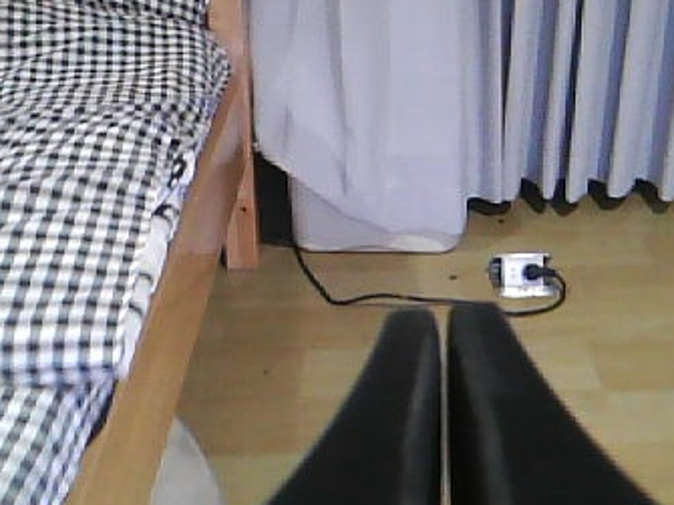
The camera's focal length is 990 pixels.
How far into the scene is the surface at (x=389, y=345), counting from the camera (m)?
Its depth is about 0.106 m.
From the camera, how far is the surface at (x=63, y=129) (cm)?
I'd say 114.6 cm.
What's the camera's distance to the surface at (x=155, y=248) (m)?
1.081 m or so.
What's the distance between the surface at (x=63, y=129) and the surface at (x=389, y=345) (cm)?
That's roughly 109.6 cm.
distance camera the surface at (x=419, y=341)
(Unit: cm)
10.8 cm.
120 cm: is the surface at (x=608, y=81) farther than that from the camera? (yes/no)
Yes.
